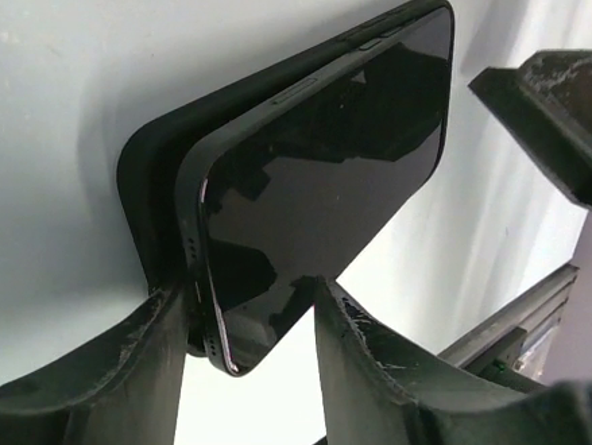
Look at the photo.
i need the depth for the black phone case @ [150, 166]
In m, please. 0.122
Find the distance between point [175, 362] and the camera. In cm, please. 13.0
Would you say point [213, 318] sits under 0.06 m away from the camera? no
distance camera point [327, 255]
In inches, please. 7.0
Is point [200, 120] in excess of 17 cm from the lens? no
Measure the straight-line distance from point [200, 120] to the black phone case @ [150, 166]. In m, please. 0.019
